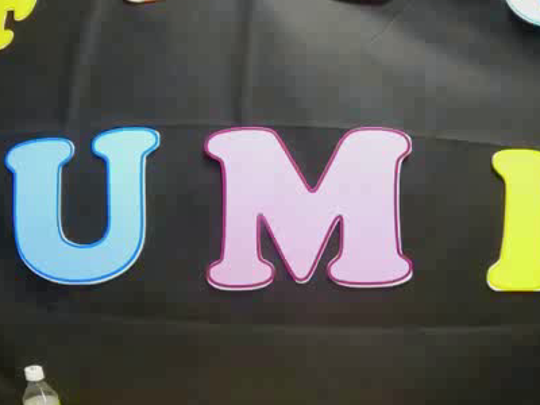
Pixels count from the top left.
Q: dist the surface at column 447, row 103 to the surface at column 312, row 158? Measure in cm. Leave out the unit.
A: 28.6
Q: distance from camera to the surface at column 182, row 126? Measure in cm. Leave out the unit.
A: 78.8
Q: Tell me how far it is between the surface at column 24, row 60 and the surface at column 45, row 191. Measure in cm. Leave out the unit.
A: 35.5
